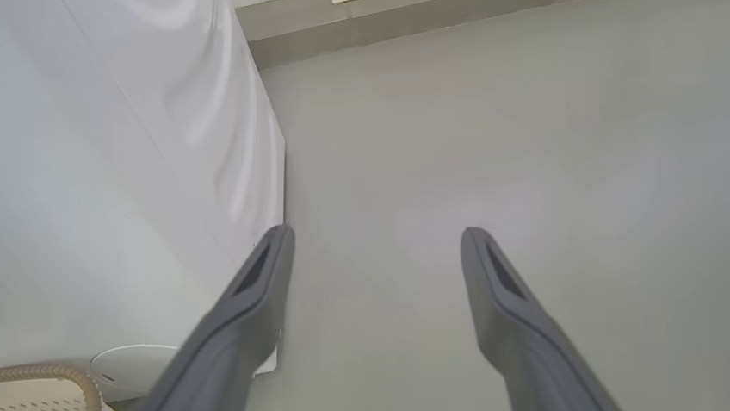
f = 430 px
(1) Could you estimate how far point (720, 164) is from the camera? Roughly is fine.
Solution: About 51 centimetres.
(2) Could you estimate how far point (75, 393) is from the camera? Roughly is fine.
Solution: About 36 centimetres.
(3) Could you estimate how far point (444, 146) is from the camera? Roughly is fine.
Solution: About 65 centimetres.
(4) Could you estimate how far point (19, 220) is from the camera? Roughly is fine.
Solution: About 25 centimetres.
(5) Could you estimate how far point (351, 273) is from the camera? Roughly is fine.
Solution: About 52 centimetres.
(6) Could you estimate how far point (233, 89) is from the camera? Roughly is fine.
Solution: About 48 centimetres.
